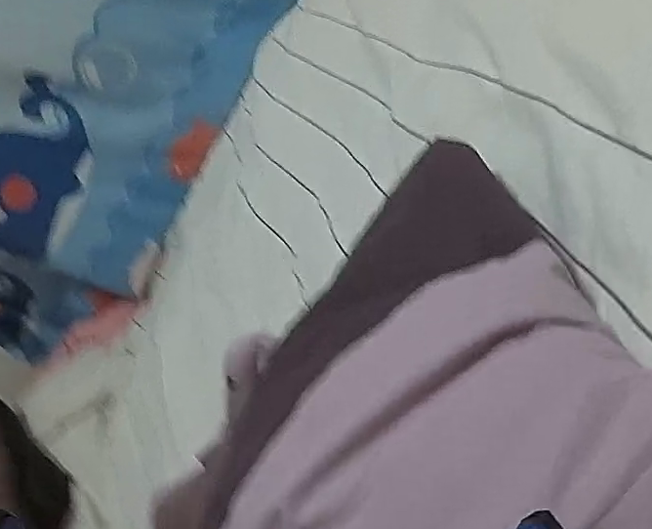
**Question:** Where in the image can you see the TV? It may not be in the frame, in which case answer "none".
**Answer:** none

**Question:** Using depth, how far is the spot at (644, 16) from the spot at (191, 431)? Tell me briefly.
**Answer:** Close to 0.539 m.

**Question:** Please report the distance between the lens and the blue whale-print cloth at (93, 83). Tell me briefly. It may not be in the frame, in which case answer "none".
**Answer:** Approximately 0.829 m.

